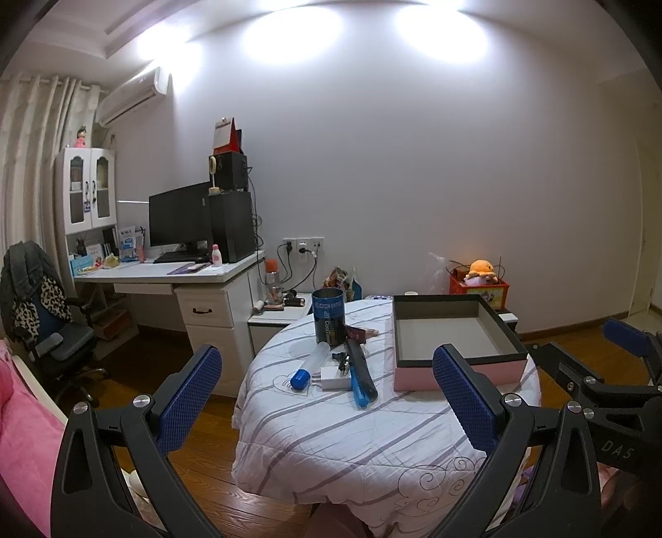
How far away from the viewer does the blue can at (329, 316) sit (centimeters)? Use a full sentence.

Seen from the camera, the blue can at (329, 316) lies at a depth of 50.2 cm.

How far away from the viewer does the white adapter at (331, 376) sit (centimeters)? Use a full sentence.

Seen from the camera, the white adapter at (331, 376) lies at a depth of 39.5 cm.

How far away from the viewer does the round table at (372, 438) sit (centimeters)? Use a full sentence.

Seen from the camera, the round table at (372, 438) lies at a depth of 27.8 cm.

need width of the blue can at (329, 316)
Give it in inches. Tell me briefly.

Width-wise, the blue can at (329, 316) comes in at 2.4 in.

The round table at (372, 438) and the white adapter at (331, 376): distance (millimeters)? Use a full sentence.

Measured point to point, the round table at (372, 438) and the white adapter at (331, 376) are 136 mm apart.

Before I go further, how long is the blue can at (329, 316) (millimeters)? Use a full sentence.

In real life, the blue can at (329, 316) is about 127 mm long.

